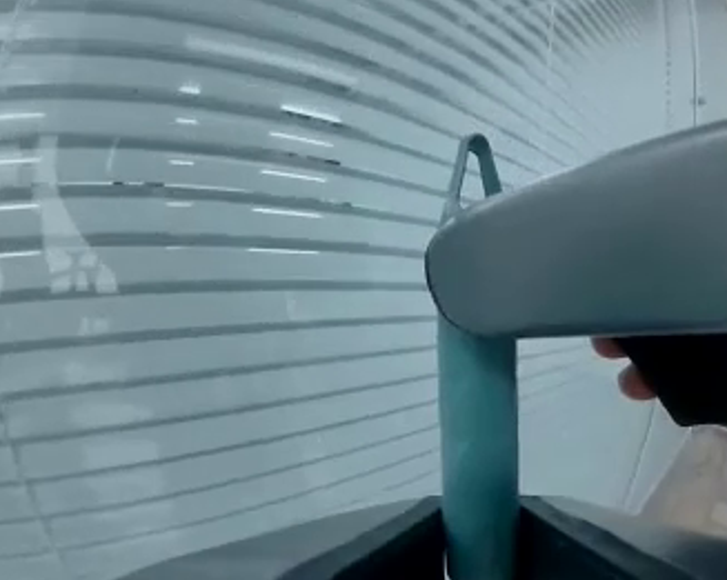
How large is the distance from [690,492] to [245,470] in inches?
58.22

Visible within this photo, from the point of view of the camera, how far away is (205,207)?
0.17 metres

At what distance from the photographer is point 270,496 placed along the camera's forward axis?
19.2cm

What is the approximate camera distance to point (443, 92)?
0.726ft

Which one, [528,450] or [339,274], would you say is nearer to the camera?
[339,274]

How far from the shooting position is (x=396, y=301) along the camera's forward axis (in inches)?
8.77

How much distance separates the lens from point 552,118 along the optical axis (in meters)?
0.27

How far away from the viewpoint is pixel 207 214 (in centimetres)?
17.4

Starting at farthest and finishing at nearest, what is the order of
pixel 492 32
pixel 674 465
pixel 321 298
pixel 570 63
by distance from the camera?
pixel 674 465 → pixel 570 63 → pixel 492 32 → pixel 321 298

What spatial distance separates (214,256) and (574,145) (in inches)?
13.25

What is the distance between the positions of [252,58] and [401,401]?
0.23m

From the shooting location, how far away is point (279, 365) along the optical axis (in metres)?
0.19

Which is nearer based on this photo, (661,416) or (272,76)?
(272,76)

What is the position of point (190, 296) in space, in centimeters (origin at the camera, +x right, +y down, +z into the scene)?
(-8.8, 0.2, 17.3)

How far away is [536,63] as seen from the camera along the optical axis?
9.99 inches

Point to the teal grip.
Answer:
(476,456)

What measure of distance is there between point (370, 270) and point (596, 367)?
370 millimetres

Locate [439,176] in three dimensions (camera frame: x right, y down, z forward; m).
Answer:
(0.049, -0.080, 0.228)
